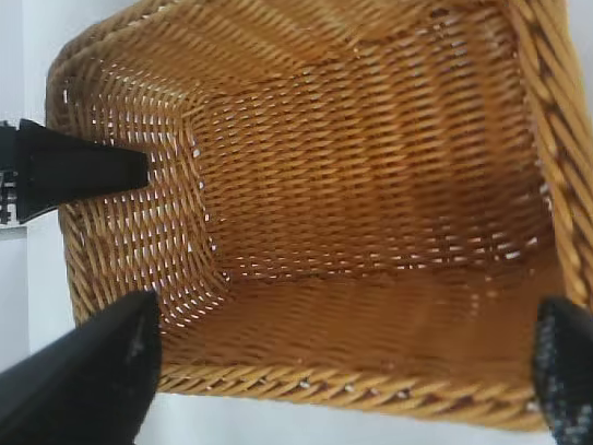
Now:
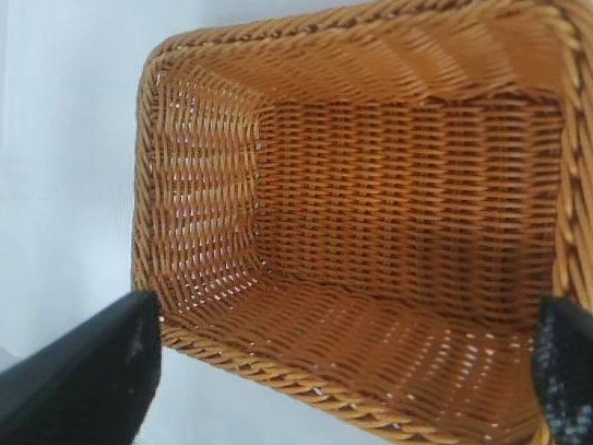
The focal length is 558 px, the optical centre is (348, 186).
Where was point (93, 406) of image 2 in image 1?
on the gripper
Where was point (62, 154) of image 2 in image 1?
hidden
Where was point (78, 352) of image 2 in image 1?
on the gripper
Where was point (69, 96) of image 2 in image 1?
hidden
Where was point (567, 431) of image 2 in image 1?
on the gripper
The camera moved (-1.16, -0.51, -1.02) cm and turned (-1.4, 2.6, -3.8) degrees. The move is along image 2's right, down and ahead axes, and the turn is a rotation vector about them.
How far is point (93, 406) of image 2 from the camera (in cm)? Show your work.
Match in image 1: it moves with the camera, so can't triangulate
Depth by eye ≈ 9.2 cm
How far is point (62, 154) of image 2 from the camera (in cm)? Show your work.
Match in image 1: hidden, so can't triangulate
Depth by eye ≈ 56.0 cm
